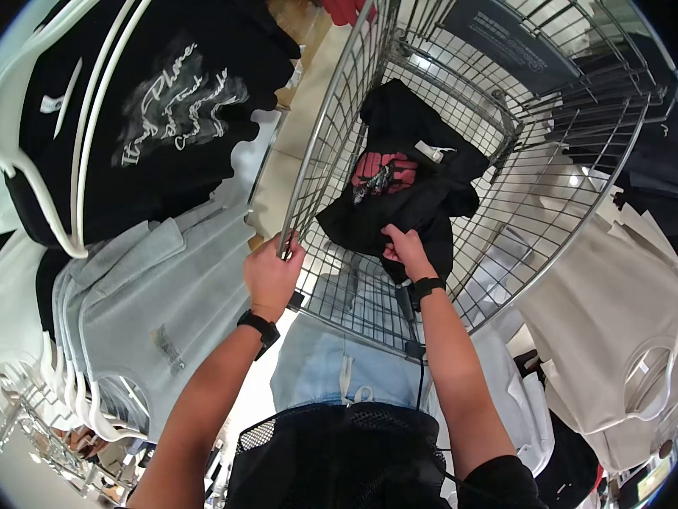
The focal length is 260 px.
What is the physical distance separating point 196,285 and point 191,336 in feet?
0.460

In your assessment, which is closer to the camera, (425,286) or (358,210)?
(425,286)

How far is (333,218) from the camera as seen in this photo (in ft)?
2.044

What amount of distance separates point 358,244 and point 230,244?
45.6 centimetres

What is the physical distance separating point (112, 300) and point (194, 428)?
329 millimetres

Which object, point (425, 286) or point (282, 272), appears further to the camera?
point (425, 286)

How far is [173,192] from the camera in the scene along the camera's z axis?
528mm

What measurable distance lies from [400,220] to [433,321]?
0.774 feet

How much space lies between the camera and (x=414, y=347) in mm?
485

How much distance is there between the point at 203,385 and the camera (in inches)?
10.14

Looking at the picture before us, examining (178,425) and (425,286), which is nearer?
(178,425)

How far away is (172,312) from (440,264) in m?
0.659

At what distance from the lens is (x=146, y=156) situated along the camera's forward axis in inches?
13.97

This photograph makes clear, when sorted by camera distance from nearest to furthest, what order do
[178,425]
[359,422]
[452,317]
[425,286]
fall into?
[178,425], [359,422], [452,317], [425,286]

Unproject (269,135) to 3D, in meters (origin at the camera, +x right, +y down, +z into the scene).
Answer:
(-0.294, -0.513, 1.012)

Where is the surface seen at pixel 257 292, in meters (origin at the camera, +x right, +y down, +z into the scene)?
(-0.127, 0.058, 0.388)

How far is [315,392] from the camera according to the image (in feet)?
1.474

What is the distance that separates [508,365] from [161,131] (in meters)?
1.135

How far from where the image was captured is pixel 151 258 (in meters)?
0.440

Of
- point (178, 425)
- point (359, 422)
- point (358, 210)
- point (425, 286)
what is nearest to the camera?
point (178, 425)

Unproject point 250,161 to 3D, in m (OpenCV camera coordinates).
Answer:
(-0.386, -0.411, 1.047)

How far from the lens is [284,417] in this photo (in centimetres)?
38.8

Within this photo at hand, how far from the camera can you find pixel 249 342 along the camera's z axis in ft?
1.106
